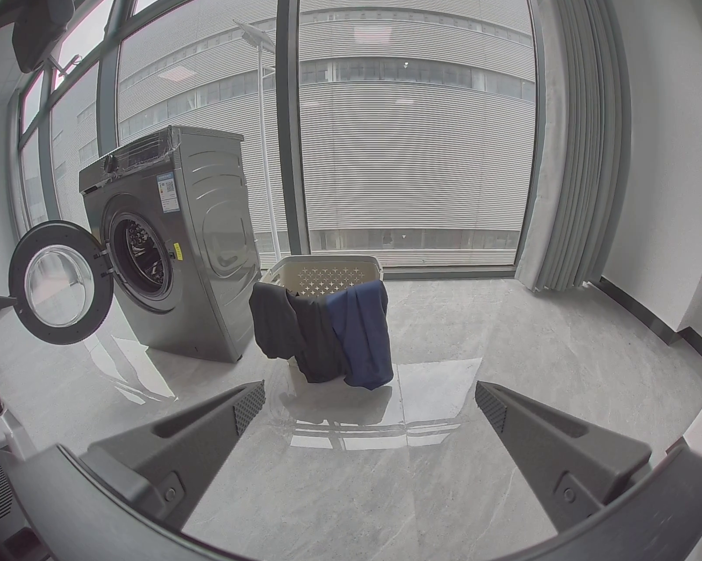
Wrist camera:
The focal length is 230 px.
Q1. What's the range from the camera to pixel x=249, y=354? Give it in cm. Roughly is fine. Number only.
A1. 88

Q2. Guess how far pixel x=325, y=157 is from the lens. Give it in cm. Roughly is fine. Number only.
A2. 115

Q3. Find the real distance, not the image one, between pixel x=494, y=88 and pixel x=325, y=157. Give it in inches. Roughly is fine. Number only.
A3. 42

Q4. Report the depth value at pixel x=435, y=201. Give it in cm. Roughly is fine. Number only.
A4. 124

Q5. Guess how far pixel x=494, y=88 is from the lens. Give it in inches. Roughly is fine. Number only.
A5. 35

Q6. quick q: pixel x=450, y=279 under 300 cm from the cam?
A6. Yes

